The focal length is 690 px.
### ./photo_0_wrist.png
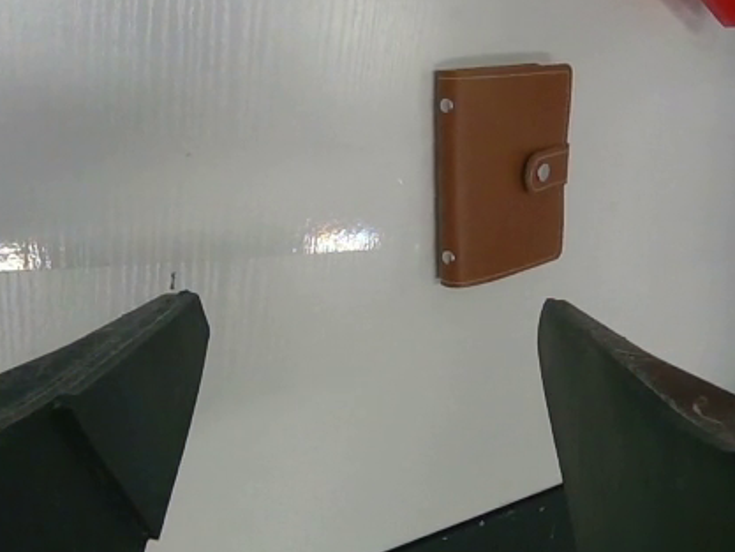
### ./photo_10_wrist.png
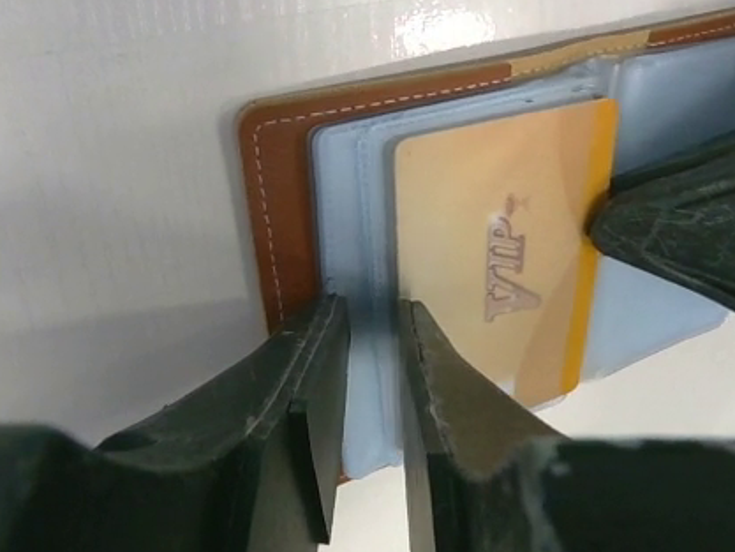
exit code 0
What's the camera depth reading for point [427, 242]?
About 15.1cm.
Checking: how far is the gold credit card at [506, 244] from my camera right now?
About 16.1cm.
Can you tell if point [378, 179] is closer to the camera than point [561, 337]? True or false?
True.
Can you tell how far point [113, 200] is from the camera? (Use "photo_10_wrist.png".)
About 12.3cm.
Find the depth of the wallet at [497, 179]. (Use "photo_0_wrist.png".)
About 33.2cm.
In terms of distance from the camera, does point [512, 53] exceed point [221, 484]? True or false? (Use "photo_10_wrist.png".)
True.
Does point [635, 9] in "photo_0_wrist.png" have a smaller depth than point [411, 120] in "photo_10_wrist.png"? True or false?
False.
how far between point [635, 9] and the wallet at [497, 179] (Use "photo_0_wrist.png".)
About 14.3cm.
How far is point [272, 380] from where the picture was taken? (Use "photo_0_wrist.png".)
About 30.6cm.
